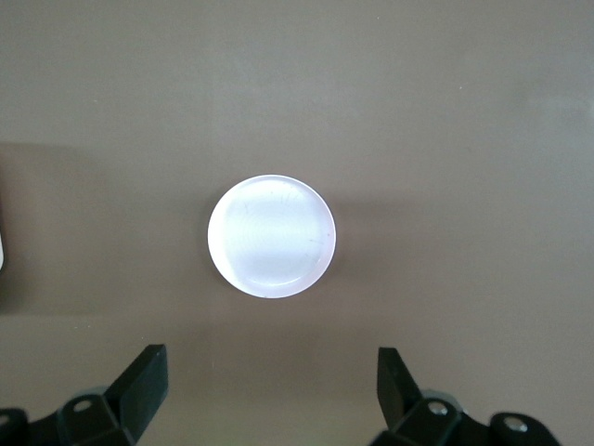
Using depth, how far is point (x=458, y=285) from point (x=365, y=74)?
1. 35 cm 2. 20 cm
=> 1
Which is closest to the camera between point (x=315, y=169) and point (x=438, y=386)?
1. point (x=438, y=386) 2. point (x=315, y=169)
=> 2
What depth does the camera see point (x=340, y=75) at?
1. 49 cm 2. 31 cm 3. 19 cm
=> 1
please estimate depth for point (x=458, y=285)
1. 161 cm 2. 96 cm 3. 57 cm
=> 3
